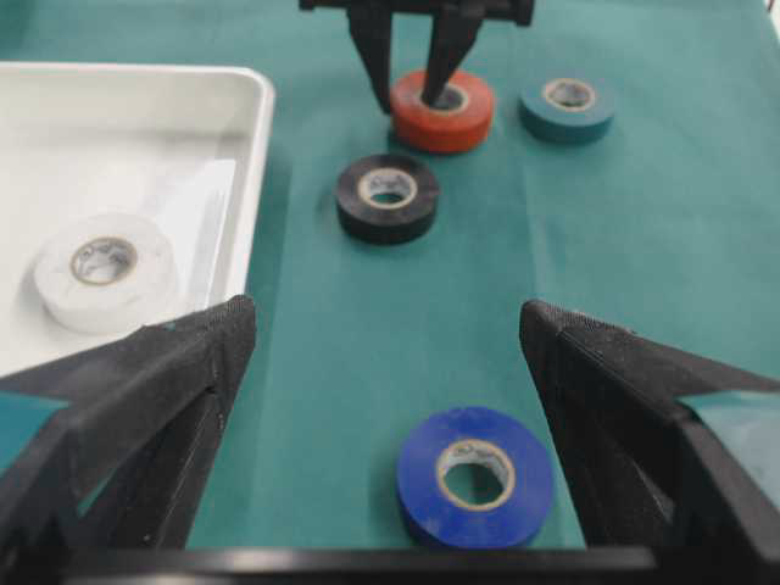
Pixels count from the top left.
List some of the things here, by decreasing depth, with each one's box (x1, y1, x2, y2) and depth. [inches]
blue tape roll: [520, 76, 614, 144], 21.9 in
white plastic tray: [0, 63, 274, 375], 21.2 in
black tape roll: [336, 155, 440, 244], 20.0 in
white tape roll: [34, 214, 177, 334], 17.6 in
blue tape roll: [396, 407, 553, 548], 14.1 in

